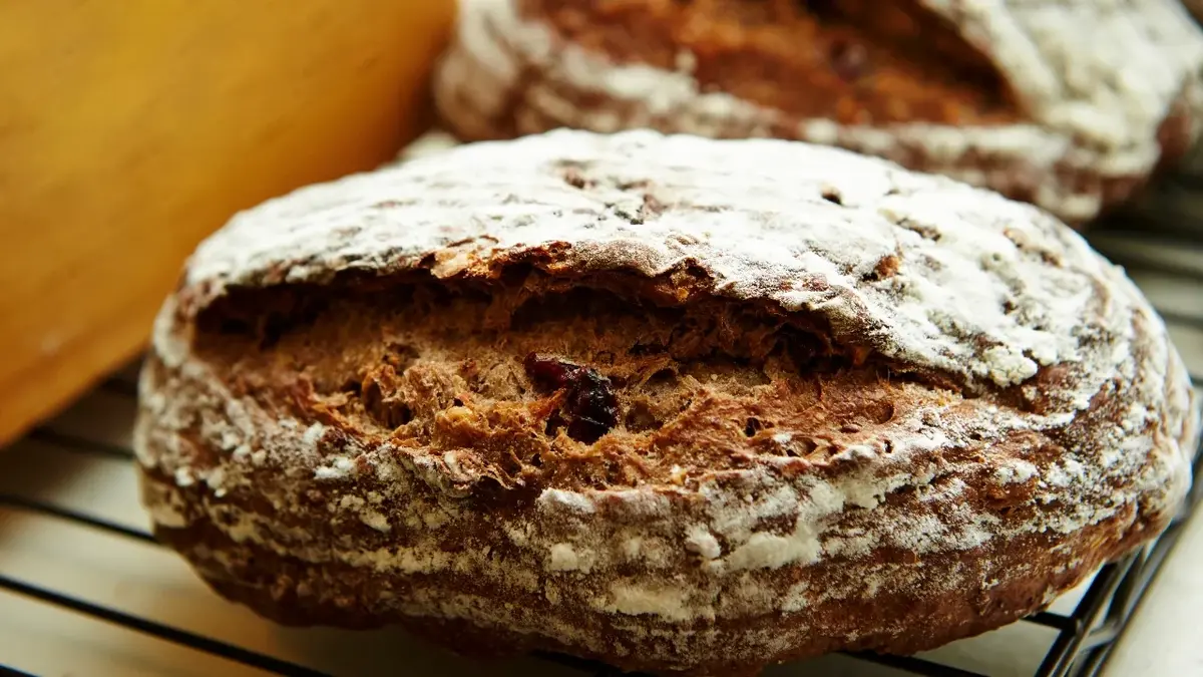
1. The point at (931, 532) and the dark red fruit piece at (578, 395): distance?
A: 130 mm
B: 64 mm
B
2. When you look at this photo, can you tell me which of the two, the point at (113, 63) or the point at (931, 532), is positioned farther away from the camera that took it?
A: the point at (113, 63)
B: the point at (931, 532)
A
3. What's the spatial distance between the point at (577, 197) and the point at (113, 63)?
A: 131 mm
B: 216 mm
A
